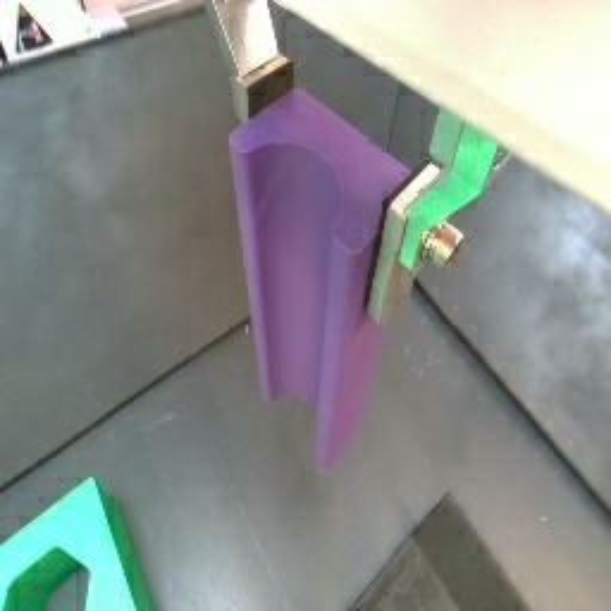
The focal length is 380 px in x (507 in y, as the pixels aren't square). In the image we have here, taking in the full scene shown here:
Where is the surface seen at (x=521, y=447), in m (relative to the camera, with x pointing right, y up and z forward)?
(0.204, -0.096, 0.340)

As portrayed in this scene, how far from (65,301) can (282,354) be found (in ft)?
0.623

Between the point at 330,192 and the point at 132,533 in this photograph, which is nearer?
the point at 330,192

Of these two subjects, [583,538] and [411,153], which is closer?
[583,538]

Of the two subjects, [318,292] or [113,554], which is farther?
[113,554]

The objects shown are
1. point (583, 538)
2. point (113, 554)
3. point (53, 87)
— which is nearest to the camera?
point (113, 554)

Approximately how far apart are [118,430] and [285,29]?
32.1 cm

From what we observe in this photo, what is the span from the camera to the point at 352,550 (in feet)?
0.964

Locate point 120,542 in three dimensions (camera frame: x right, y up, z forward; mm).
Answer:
(-123, -122, 256)

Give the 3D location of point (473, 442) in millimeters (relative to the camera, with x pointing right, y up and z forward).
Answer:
(160, -92, 339)

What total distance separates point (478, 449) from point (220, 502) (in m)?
0.230

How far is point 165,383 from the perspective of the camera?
34.7 centimetres

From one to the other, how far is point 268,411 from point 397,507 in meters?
0.126

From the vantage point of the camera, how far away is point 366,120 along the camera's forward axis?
41.7cm

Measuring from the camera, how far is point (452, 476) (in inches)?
12.77

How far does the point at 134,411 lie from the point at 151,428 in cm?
2.1

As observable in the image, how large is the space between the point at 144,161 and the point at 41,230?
0.290 ft

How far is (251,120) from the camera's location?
0.150 m

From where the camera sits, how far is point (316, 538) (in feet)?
0.972

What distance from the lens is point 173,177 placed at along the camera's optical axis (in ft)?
1.076

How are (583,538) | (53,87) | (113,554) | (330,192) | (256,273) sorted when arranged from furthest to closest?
(583,538)
(53,87)
(113,554)
(256,273)
(330,192)

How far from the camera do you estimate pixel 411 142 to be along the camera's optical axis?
1.384 feet

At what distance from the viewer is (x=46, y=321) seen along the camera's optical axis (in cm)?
29.4
